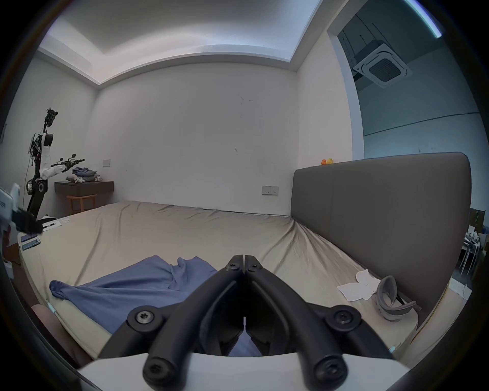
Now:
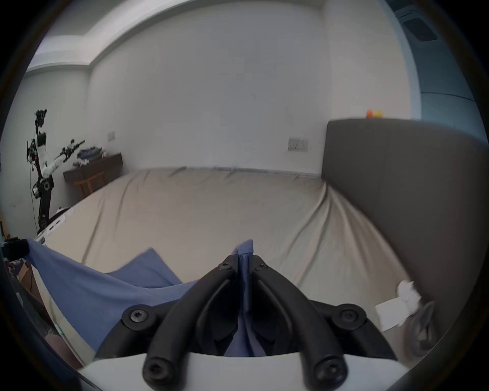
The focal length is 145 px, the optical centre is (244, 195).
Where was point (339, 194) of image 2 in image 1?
[303, 226]
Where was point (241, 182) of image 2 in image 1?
[223, 219]
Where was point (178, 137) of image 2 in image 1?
[170, 177]
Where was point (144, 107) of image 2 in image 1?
[143, 144]
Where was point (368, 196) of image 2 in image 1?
[324, 222]
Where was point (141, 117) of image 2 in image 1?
[139, 153]
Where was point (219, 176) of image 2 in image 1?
[204, 214]
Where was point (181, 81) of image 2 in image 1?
[179, 129]
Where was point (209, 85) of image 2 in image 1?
[201, 136]
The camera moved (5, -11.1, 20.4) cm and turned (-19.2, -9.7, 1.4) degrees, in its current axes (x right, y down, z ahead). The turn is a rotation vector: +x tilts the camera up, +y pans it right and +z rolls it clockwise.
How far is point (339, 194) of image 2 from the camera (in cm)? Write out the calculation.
Same point in image 1: (303, 226)
Lens distortion: too large to triangulate
Estimated depth ≈ 79.6 cm
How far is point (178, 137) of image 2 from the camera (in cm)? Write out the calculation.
Same point in image 1: (170, 177)
Lens distortion: too large to triangulate
Estimated depth ≈ 119.5 cm
